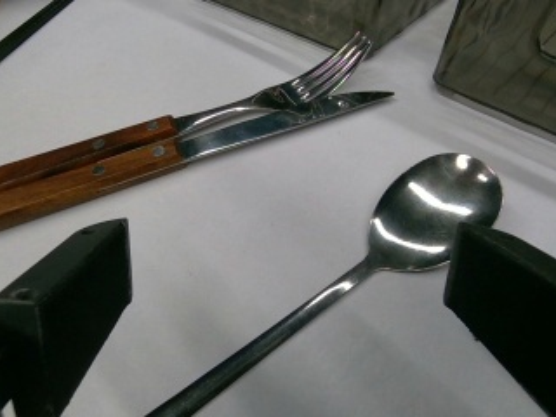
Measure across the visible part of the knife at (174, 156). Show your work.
Real size: about 1.5 cm
Edge pixels: (168, 138), (178, 168)
Apparent size = sqrt((178 - 168)^2 + (168 - 138)^2) = 32 px
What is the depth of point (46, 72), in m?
0.237
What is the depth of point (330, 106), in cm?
18.2
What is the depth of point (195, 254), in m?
0.146
